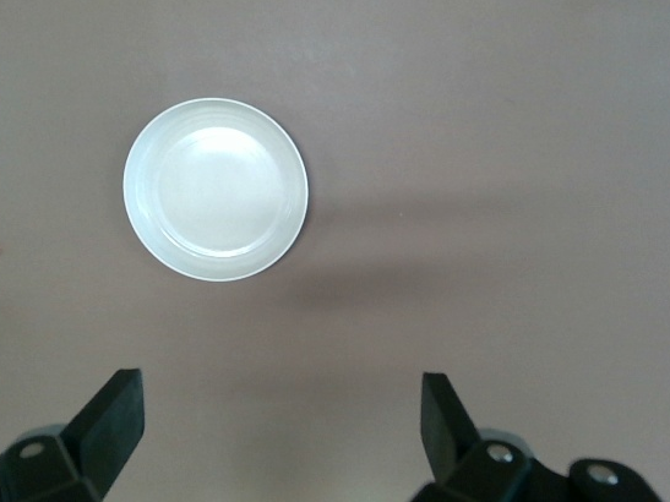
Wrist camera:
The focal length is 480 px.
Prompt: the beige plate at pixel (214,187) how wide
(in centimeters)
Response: About 20.0 centimeters.

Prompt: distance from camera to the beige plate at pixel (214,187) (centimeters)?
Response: About 52.7 centimeters.

